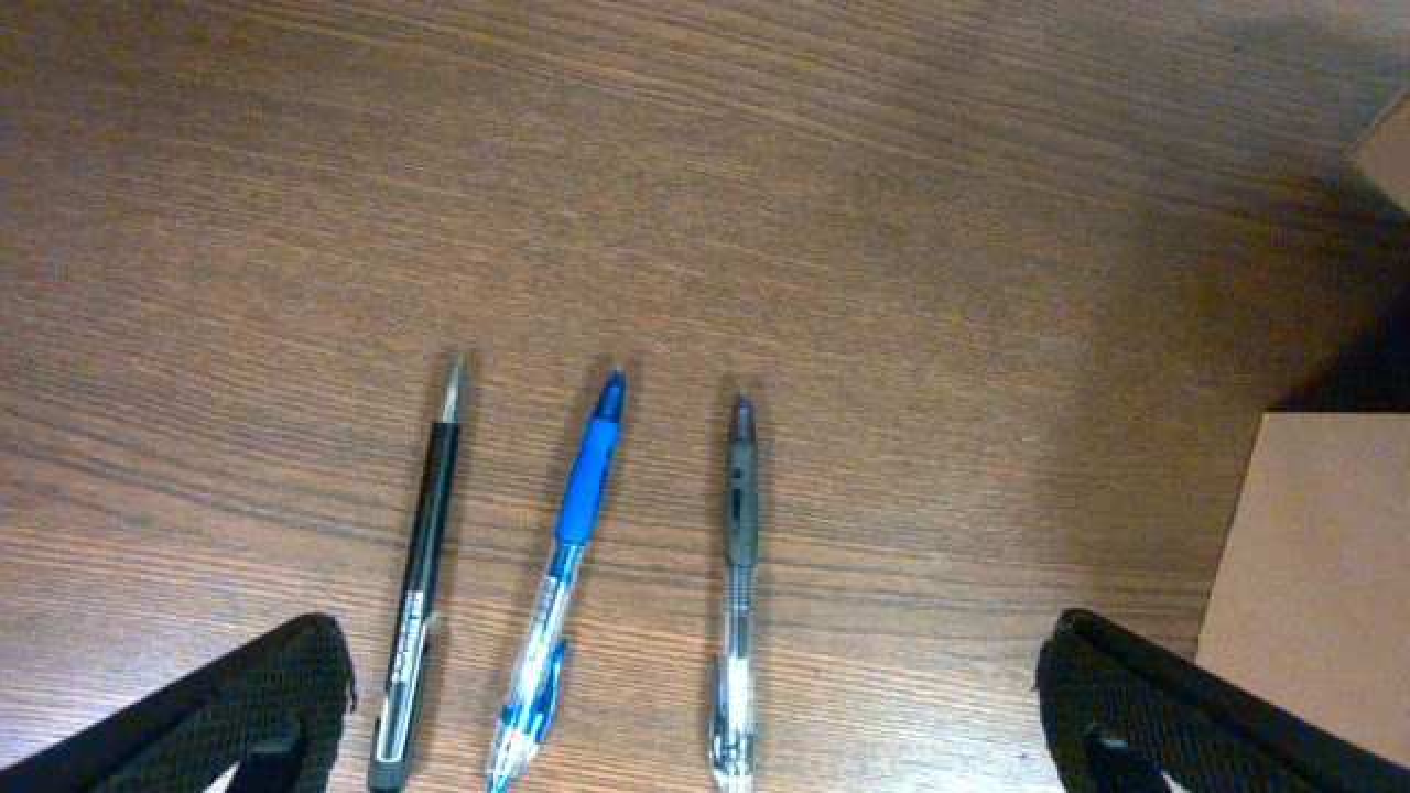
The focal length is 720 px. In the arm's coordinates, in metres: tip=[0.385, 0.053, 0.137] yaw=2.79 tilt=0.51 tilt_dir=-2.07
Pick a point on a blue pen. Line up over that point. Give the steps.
Blue pen: at (532, 701)
Spot straight below the gripper: (670, 519)
Error right in the picture ≈ -0.044 m
Error up in the picture ≈ -0.058 m
Picture right, in the arm's axes = (cos(yaw), sin(yaw)) = (cos(2.79), sin(2.79)) = (-0.939, 0.344)
Picture up, in the arm's axes = (-sin(yaw), cos(yaw)) = (-0.344, -0.939)
Move = error right × picture right + error up × picture up = -0.044 × (-0.939, 0.344) + (-0.058) × (-0.344, -0.939) = (0.061, 0.039) m
New position = tip + move = (0.385, 0.053) + (0.061, 0.039) = (0.446, 0.092) m
Distance to move = √(0.061² + 0.039²) = 0.072 m
Already lined up (within 0.02 m)? 0.072 ≥ 0.02, so no
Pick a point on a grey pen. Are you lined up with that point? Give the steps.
Grey pen: at (732, 717)
Spot straight below the gripper: (670, 519)
Error right in the picture ≈ 0.021 m
Error up in the picture ≈ -0.065 m
Picture right, in the arm's axes = (cos(yaw), sin(yaw)) = (cos(2.79), sin(2.79)) = (-0.939, 0.344)
Picture up, in the arm's axes = (-sin(yaw), cos(yaw)) = (-0.344, -0.939)
Move = error right × picture right + error up × picture up = 0.021 × (-0.939, 0.344) + (-0.065) × (-0.344, -0.939) = (0.003, 0.068) m
New position = tip + move = (0.385, 0.053) + (0.003, 0.068) = (0.388, 0.121) m
Distance to move = √(0.003² + 0.068²) = 0.068 m
Lined up (within 0.02 m)? 0.068 ≥ 0.02, so no
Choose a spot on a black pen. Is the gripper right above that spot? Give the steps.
Black pen: at (393, 739)
Spot straight below the gripper: (670, 519)
Error right in the picture ≈ -0.086 m
Error up in the picture ≈ -0.068 m
Picture right, in the arm's axes = (cos(yaw), sin(yaw)) = (cos(2.79), sin(2.79)) = (-0.939, 0.344)
Picture up, in the arm's axes = (-sin(yaw), cos(yaw)) = (-0.344, -0.939)
Move = error right × picture right + error up × picture up = -0.086 × (-0.939, 0.344) + (-0.068) × (-0.344, -0.939) = (0.104, 0.034) m
New position = tip + move = (0.385, 0.053) + (0.104, 0.034) = (0.489, 0.087) m
Distance to move = √(0.104² + 0.034²) = 0.109 m
Lined up (within 0.02 m)? 0.109 ≥ 0.02, so no
